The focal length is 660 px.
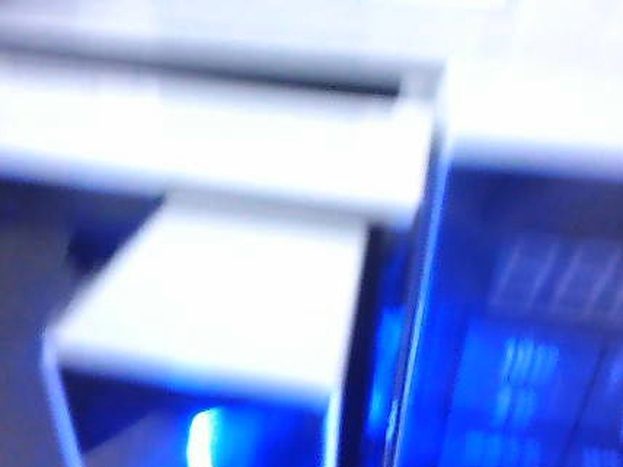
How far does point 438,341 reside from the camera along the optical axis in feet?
0.455

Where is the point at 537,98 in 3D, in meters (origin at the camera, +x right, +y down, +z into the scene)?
(0.045, -0.027, 0.131)

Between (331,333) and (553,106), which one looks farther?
(553,106)

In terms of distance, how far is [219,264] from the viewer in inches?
3.88

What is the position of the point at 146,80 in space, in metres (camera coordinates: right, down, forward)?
(-0.034, -0.032, 0.137)

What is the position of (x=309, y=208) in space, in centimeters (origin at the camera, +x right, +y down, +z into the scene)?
(0.0, -0.4, 11.0)

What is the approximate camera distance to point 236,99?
13.0 cm

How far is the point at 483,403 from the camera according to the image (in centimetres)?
14.7

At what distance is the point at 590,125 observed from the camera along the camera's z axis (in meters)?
0.122

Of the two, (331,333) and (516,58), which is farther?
(516,58)

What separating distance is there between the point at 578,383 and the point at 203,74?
0.102 meters

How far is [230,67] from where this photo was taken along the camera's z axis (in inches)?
5.50

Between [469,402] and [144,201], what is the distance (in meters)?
0.083

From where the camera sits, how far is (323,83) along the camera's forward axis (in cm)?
13.8

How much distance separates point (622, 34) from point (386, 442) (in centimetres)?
11.7

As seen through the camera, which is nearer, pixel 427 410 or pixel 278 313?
pixel 278 313

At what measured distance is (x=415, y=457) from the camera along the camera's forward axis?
16.2cm

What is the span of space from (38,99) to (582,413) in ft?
0.423

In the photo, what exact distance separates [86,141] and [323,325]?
0.191 ft

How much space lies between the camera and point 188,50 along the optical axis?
147 millimetres
